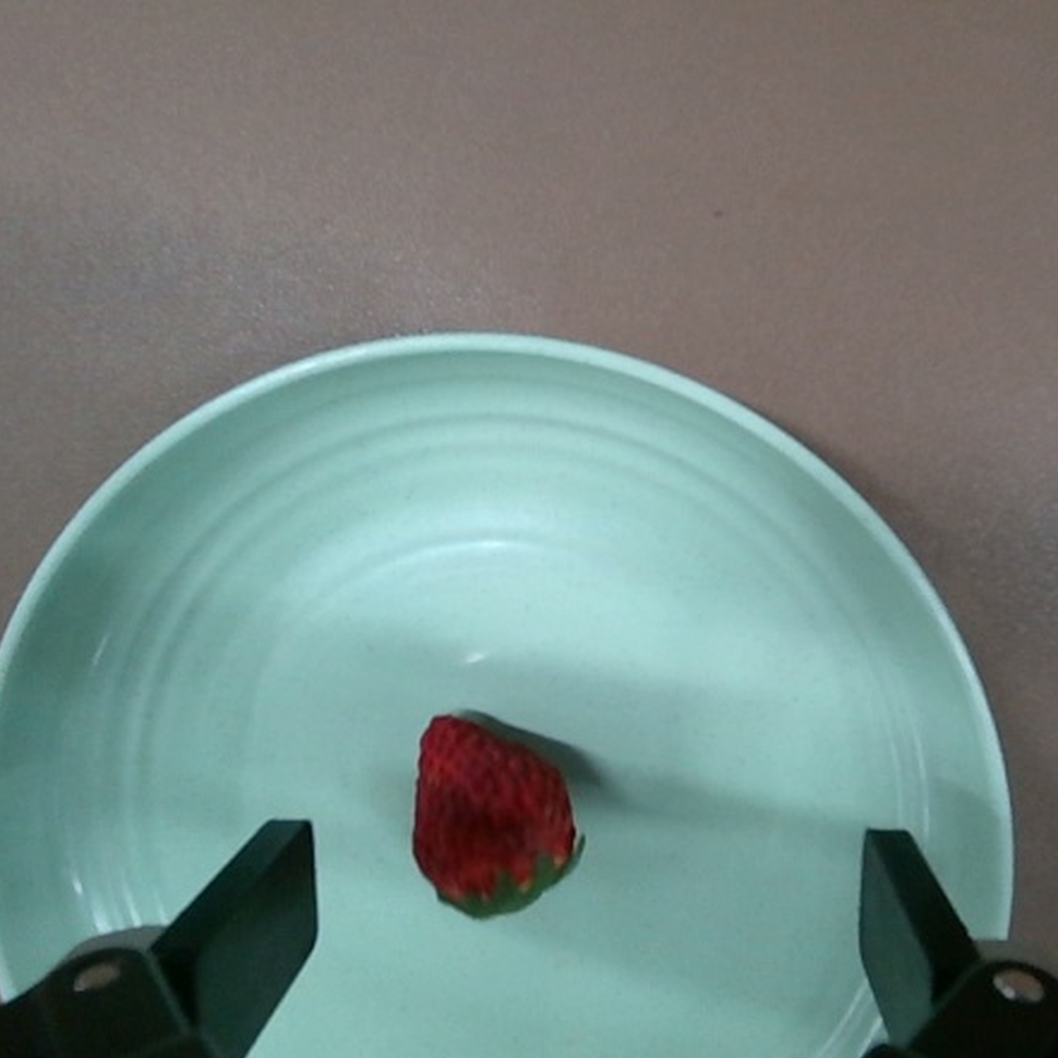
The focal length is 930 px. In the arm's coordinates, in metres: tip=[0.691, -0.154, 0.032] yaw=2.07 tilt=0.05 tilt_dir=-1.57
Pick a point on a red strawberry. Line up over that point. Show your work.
Red strawberry: pixel (493, 840)
Spot straight below the gripper: (605, 816)
Gap right in the picture: about -0.019 m
Gap up in the picture: about 0.005 m (as if seen from straight overhead; perspective puts the point's pixel below the landing spot)
Picture right, in the arm's axes = (cos(yaw), sin(yaw)) = (cos(2.07), sin(2.07)) = (-0.479, 0.878)
Picture up, in the arm's axes = (-sin(yaw), cos(yaw)) = (-0.878, -0.479)
Move = gap right * picture right + gap up * picture up = -0.019 * (-0.479, 0.878) + 0.005 * (-0.878, -0.479) = (0.005, -0.019) m
Goal = tip + move = (0.691, -0.154) + (0.005, -0.019) = (0.696, -0.173) m
Length of the move = sqrt(0.005^2 + (-0.019)^2) = 0.01965 m
Lined up already (within 0.02 m)? 0.01965 < 0.02, so yes
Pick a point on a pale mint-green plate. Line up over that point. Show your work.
Pale mint-green plate: pixel (548, 536)
Spot straight below the gripper: (605, 816)
Gap right in the picture: about -0.010 m
Gap up in the picture: about 0.059 m
Picture right, in the arm's axes = (cos(yaw), sin(yaw)) = (cos(2.07), sin(2.07)) = (-0.479, 0.878)
Picture up, in the arm's axes = (-sin(yaw), cos(yaw)) = (-0.878, -0.479)
Move = gap right * picture right + gap up * picture up = -0.010 * (-0.479, 0.878) + 0.059 * (-0.878, -0.479) = (-0.047, -0.037) m
Goal = tip + move = (0.691, -0.154) + (-0.047, -0.037) = (0.644, -0.191) m
Length of the move = sqrt((-0.047)^2 + (-0.037)^2) = 0.060 m
Lined up already (within 0.02 m)? 0.060 >= 0.02, so no
